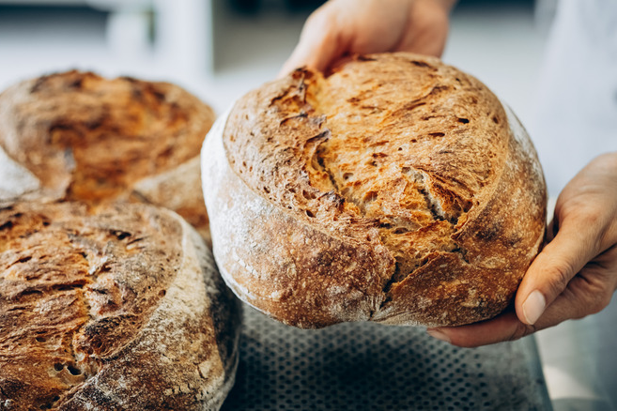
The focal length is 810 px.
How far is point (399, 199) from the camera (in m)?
0.540
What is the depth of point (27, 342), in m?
0.521
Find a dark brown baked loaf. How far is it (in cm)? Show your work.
Location: (374, 197)
Edge pixels: (205, 189), (543, 203)
Apparent size = √((543 − 205)² + (203 − 189)²) = 338 px
True size ≈ 23.0 cm
Distance = focal length × true size / apparent size = 810 × 23.0 / 338 = 55.1 cm
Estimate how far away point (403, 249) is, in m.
0.530
